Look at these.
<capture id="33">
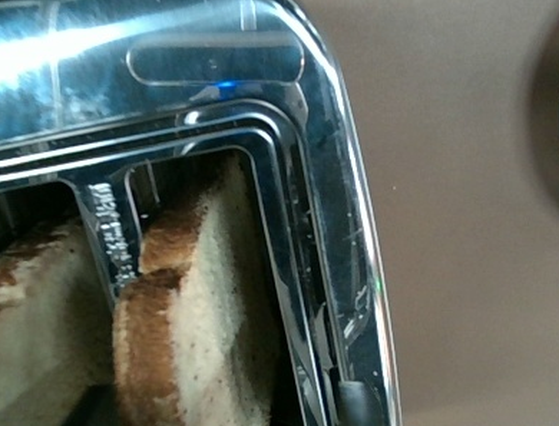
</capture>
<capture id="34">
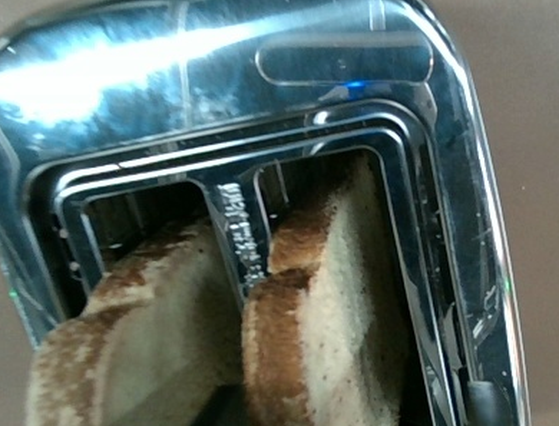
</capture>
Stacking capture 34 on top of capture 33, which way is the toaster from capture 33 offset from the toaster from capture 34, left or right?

Left

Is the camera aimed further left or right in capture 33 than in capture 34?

Right

